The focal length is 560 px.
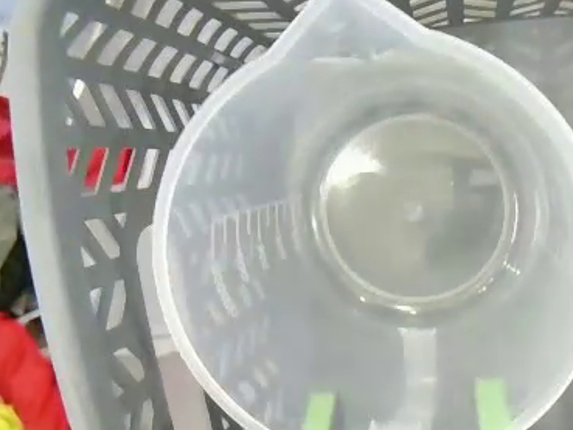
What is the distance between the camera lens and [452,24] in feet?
0.658

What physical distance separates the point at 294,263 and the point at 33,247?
0.085 metres

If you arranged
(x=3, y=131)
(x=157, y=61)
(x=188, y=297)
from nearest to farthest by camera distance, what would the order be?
(x=188, y=297) → (x=157, y=61) → (x=3, y=131)

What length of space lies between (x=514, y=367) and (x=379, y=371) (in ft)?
0.143

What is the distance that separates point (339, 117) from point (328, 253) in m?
0.053

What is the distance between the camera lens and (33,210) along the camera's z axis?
12.1cm

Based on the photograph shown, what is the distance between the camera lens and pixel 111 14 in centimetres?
13.2

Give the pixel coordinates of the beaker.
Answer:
[385,219]

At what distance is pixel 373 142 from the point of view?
196 millimetres

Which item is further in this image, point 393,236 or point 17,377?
point 17,377

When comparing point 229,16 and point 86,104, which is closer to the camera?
point 86,104

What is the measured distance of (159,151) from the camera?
0.167 metres

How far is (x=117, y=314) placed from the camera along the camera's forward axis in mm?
138

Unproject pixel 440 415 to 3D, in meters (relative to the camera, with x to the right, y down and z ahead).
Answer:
(0.037, 0.048, 0.127)

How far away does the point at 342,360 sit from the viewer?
16.0cm

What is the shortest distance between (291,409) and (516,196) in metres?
0.108

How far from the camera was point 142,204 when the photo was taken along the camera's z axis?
15.5 centimetres

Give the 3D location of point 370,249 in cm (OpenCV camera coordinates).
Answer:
(3.0, 1.2, 20.2)
